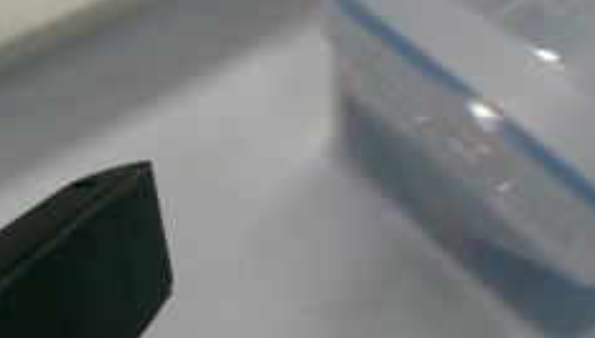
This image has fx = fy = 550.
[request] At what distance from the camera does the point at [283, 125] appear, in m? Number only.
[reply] 0.203
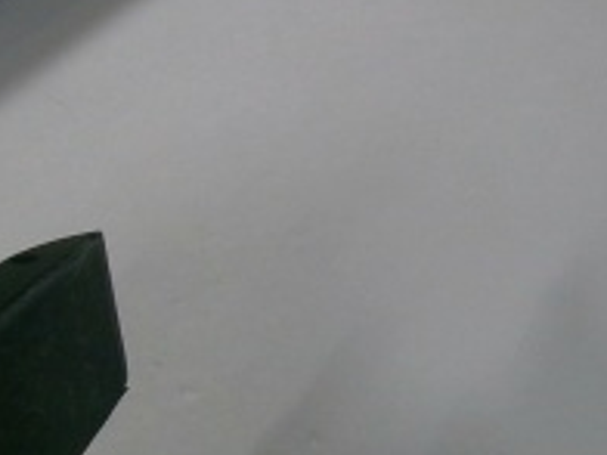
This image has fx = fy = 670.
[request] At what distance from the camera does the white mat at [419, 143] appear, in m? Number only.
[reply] 0.168
